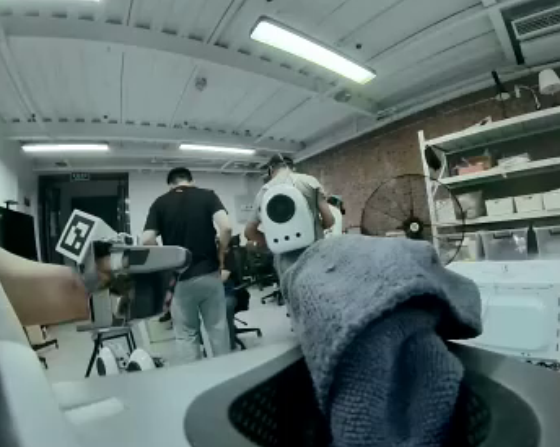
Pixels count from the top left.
Is the camera closer to pixel (440, 377) than to pixel (510, 171)? Answer: Yes
What is the direct line distance between the grey cloth located at (375, 324) and pixel (461, 283)? Reply in plain English. Answer: It comes to 4.5 centimetres.
Which has the lower depth value, pixel (308, 114) or the grey cloth located at (375, 324)? Reply in plain English. Answer: Closer: the grey cloth located at (375, 324)
What is the true 3D distance from pixel (510, 171) to pixel (308, 114)? Reply in plain English. Answer: Somewhere around 298.1 centimetres.
